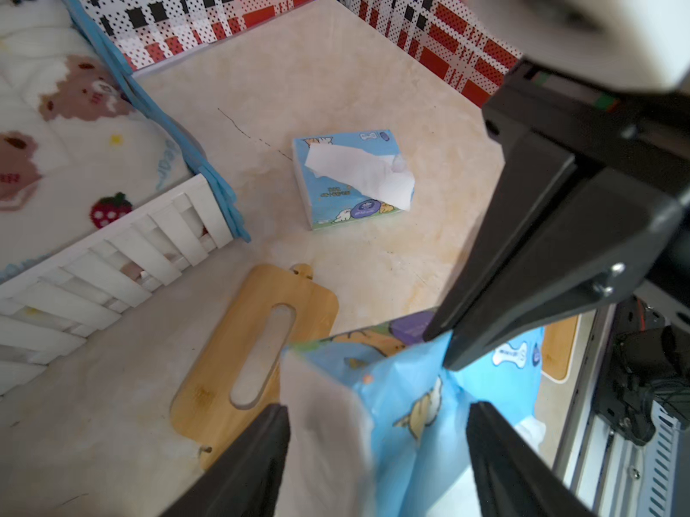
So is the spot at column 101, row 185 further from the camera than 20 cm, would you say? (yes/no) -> Yes
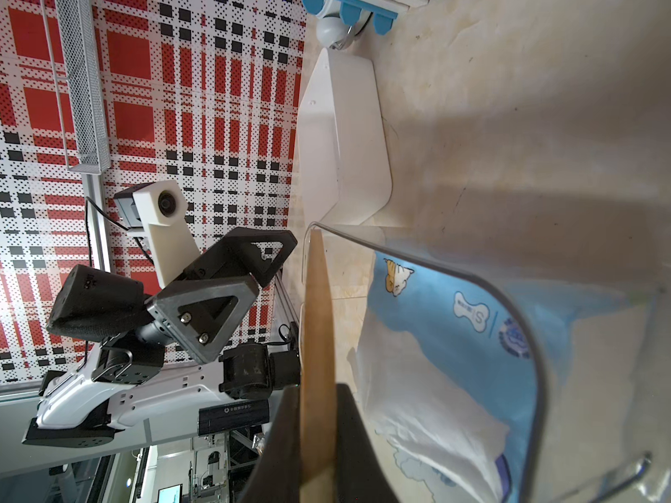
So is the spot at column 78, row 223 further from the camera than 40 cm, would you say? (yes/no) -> Yes
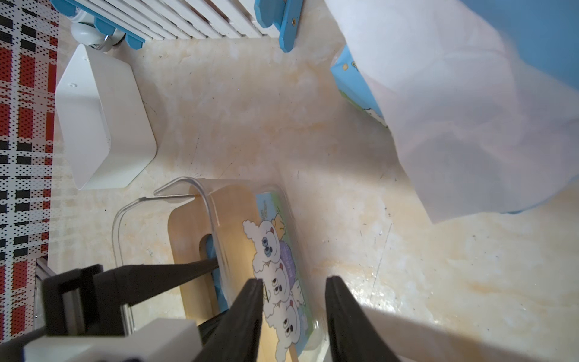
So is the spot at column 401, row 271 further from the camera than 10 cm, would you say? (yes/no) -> Yes
